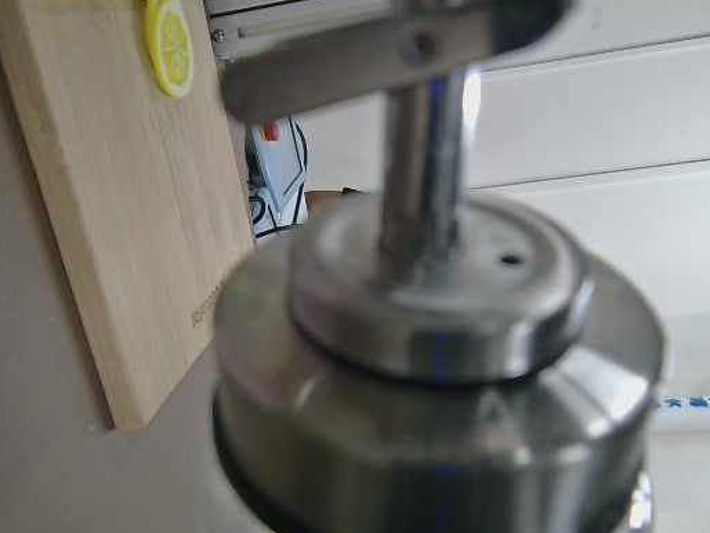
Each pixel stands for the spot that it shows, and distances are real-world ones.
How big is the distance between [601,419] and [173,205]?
306mm

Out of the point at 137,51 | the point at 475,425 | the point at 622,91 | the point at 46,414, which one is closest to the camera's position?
the point at 475,425

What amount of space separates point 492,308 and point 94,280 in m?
0.225

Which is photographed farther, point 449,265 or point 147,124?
point 147,124

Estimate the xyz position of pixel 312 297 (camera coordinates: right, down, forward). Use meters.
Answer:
(-0.010, 0.007, 0.149)

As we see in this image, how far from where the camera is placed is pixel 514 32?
12.0cm

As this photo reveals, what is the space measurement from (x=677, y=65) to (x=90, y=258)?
240.8cm

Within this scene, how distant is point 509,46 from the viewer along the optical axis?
0.397ft

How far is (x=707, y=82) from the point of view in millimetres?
2257

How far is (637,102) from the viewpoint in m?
2.308

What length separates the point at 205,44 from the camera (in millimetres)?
476

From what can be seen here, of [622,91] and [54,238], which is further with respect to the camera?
[622,91]

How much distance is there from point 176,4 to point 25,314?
234 millimetres

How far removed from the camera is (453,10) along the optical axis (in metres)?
0.119

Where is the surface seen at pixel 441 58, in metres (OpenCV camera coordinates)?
(0.016, -0.038, 0.120)

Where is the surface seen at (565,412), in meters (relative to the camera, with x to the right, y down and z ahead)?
(0.046, 0.032, 0.141)

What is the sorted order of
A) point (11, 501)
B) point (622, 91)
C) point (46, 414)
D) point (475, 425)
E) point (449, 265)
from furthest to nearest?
point (622, 91), point (46, 414), point (11, 501), point (449, 265), point (475, 425)

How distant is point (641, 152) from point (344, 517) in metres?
2.497

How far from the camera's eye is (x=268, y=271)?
178 mm

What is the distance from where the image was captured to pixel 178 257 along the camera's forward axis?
392 millimetres

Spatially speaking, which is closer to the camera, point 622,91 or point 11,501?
point 11,501

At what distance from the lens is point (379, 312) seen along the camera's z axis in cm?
13.9

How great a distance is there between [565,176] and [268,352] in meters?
2.429
